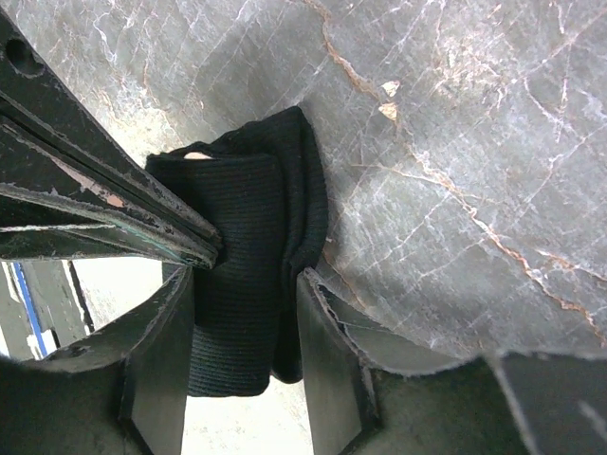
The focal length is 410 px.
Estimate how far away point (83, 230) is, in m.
0.137
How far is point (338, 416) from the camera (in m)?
0.073
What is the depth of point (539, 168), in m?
0.112
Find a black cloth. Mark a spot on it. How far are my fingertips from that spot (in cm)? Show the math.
Where the fingertips would meet: at (246, 275), depth ≈ 15.0 cm
Black cloth: at (254, 189), depth ≈ 13.7 cm
Ahead = object depth - fingertip depth = 13.7 - 15.0 = -1.3 cm
Right of the fingertips ≈ 0.3 cm
Down from the fingertips ≈ -3.0 cm
Straight-line distance = √(ahead² + right² + down²) = √((-1.3)² + 0.3² + (-3.0)²) = 3.3 cm
